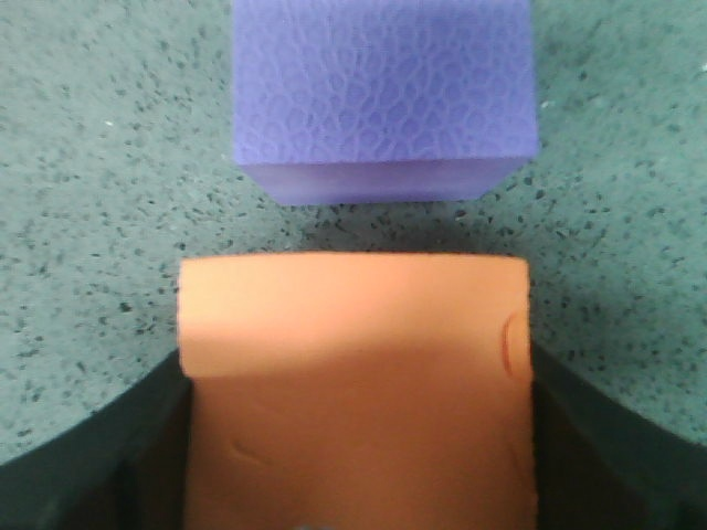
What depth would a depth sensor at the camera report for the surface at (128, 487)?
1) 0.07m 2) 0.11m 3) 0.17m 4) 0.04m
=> 1)
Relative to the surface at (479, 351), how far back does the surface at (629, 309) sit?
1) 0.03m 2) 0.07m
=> 2)
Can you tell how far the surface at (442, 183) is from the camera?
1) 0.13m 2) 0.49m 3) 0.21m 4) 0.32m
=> 1)
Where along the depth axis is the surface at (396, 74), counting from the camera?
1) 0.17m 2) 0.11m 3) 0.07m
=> 2)
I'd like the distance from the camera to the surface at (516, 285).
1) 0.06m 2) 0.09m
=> 2)
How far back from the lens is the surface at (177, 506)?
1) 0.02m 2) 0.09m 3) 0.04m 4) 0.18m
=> 2)
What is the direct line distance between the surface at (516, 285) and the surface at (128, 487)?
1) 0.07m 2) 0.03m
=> 1)
